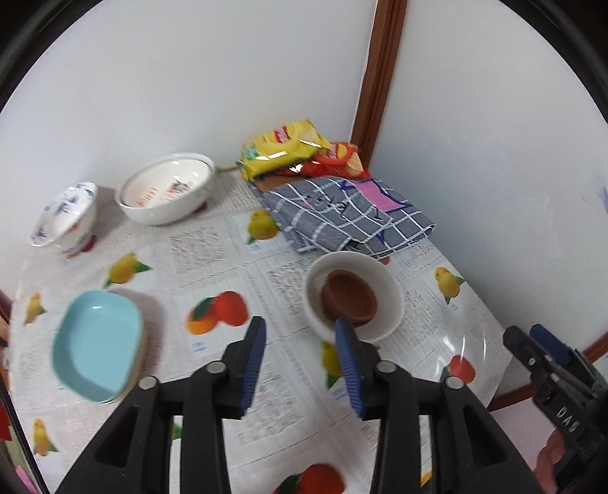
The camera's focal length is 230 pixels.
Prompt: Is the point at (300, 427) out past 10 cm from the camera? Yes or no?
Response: yes

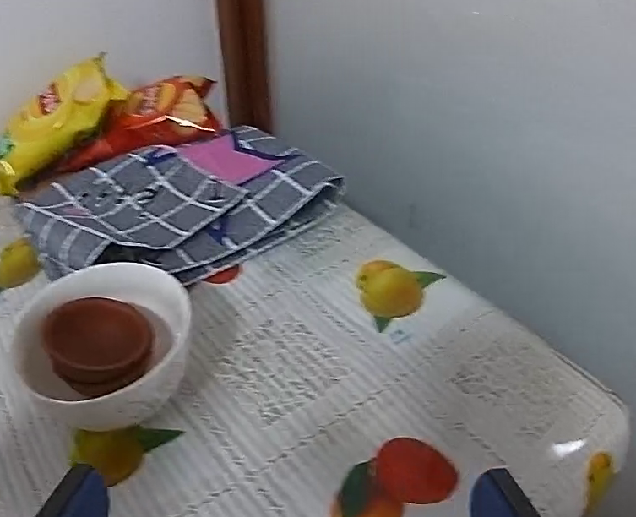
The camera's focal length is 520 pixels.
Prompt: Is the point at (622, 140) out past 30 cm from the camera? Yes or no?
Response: yes

